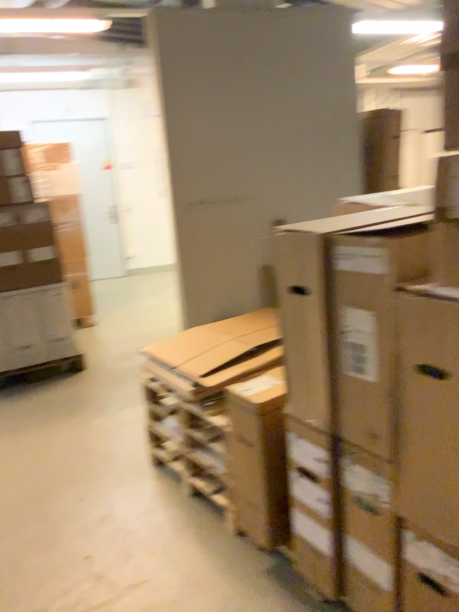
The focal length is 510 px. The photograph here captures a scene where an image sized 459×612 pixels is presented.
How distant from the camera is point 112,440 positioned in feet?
10.0

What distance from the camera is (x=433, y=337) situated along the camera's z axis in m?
1.19

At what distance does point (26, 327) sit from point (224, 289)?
5.31ft

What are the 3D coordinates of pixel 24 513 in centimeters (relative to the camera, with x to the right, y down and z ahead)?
(-98, 103, 244)

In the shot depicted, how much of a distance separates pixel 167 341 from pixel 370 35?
2447 millimetres

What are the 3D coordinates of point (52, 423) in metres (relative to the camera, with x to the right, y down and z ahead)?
(-1.14, 0.81, 3.31)

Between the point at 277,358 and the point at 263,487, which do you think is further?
the point at 277,358

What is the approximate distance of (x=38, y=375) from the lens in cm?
406

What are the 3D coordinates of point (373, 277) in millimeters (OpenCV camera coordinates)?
(388, -59, 1367)

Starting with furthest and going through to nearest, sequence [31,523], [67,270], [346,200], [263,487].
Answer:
[67,270]
[31,523]
[263,487]
[346,200]

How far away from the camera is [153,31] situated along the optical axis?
3123 mm

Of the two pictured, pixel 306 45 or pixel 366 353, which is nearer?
pixel 366 353

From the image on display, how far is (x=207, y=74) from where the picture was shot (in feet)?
10.6

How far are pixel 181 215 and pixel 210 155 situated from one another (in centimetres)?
43

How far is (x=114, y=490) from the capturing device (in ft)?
8.45

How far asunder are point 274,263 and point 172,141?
1051 mm

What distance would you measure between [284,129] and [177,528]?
8.32ft

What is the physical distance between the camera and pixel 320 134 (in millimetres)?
3488

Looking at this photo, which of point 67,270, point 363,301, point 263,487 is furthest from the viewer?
point 67,270

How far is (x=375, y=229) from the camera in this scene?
1.38m

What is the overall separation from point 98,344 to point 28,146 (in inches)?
70.9

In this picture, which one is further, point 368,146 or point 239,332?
point 368,146

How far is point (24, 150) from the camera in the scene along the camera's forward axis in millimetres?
3691
